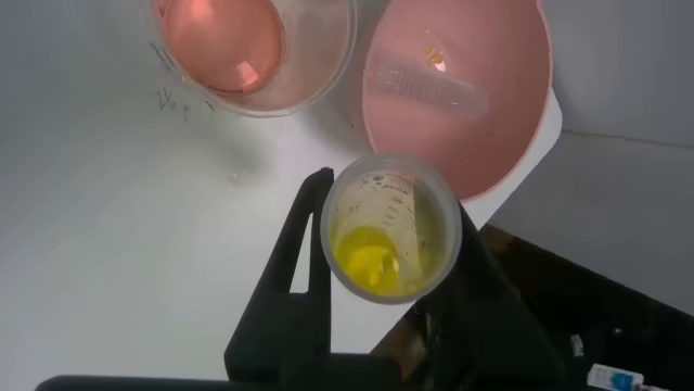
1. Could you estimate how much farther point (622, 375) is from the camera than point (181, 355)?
52.9 centimetres.
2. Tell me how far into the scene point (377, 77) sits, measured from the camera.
25.8 centimetres.
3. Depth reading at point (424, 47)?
26.5 centimetres.
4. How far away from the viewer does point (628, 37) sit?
26.4 centimetres.
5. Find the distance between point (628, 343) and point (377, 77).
84.0 centimetres.
